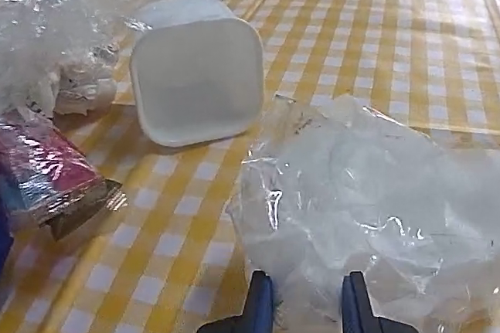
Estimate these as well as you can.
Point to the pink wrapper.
46,163
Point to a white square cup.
197,78
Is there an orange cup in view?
no
